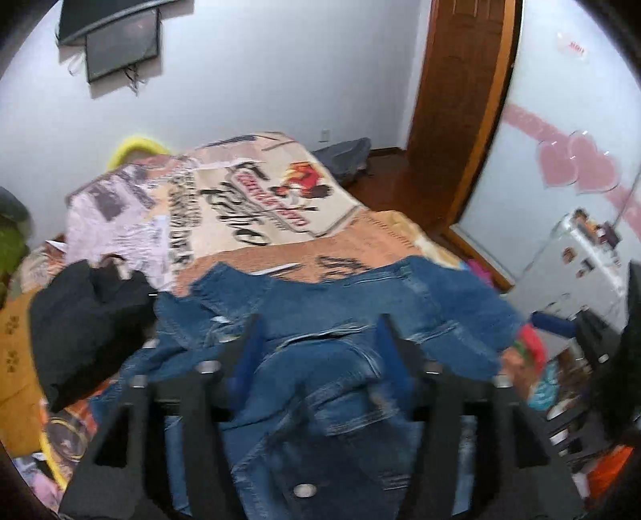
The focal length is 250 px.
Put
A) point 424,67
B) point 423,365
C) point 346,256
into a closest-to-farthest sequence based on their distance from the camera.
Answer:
point 423,365 < point 346,256 < point 424,67

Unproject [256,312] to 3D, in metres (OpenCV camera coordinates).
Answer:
(-0.081, 0.068, 0.298)

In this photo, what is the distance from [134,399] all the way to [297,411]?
0.211 m

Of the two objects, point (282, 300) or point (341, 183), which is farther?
point (341, 183)

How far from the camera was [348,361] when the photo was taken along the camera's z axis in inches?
10.32

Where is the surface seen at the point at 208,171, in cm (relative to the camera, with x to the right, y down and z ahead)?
(-28.5, -22.1, 55.4)

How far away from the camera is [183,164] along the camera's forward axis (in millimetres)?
540

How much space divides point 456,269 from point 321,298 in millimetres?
263

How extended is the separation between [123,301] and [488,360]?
463 mm

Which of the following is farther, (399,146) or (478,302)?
(399,146)

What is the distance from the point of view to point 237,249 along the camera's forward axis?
0.385 metres

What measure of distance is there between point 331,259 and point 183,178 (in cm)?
42.3

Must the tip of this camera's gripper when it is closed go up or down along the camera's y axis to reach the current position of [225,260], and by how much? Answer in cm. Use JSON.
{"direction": "up", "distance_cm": 3.2}

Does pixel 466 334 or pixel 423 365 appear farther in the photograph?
pixel 466 334

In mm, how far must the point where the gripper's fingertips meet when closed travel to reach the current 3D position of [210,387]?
73

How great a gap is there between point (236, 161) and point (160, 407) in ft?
2.127

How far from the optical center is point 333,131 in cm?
164.0

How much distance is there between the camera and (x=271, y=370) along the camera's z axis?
0.850 ft

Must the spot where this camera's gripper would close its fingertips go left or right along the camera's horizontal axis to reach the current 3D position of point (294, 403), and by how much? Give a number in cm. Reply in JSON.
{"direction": "left", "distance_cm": 2.8}

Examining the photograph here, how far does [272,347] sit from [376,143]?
207.7 cm

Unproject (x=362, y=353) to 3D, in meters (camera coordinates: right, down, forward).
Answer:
(0.048, 0.110, 0.267)

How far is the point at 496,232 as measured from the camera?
1.043 m

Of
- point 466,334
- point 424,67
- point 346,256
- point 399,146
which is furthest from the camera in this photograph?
point 399,146

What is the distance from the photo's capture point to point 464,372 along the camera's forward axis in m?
0.216

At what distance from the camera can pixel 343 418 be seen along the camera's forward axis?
21.6cm

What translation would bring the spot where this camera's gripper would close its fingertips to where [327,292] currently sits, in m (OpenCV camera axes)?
(0.010, 0.013, 0.210)

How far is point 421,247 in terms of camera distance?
0.433m
